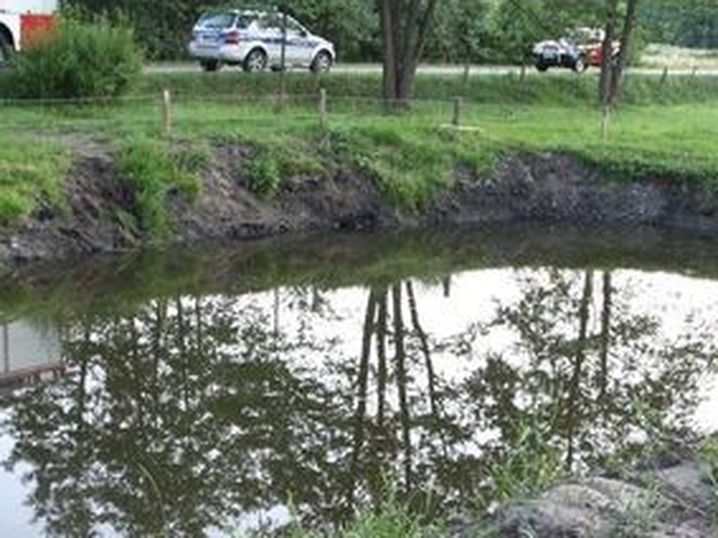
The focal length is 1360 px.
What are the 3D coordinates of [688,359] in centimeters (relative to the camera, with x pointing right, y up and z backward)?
(373, -102, -1535)

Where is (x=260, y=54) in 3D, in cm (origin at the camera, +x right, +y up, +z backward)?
(-222, 480, -3100)

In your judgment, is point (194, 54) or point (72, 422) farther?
point (194, 54)

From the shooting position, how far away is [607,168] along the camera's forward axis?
25.2 meters

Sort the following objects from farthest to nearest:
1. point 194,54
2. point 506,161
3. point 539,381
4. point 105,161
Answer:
1. point 194,54
2. point 506,161
3. point 105,161
4. point 539,381

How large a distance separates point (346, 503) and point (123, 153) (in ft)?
37.5

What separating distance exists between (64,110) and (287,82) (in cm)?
741

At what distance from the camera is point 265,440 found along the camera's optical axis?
450 inches

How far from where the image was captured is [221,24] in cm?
3079

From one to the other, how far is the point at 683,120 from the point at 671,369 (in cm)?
1879

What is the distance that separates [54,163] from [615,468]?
12.4 meters

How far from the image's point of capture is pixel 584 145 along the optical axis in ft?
85.1

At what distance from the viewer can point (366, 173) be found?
2329 cm

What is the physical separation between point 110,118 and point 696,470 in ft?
54.2

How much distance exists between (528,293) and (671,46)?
54.0m

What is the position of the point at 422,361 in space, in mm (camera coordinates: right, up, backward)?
(688, -1006, -14709)

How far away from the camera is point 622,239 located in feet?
76.0

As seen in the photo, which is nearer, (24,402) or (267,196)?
(24,402)

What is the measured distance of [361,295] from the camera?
18101 millimetres

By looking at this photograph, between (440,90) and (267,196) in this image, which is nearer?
(267,196)

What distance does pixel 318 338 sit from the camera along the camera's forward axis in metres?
15.5

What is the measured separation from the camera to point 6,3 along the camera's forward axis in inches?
1058

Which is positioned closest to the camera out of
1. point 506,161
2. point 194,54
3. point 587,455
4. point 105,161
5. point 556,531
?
point 556,531
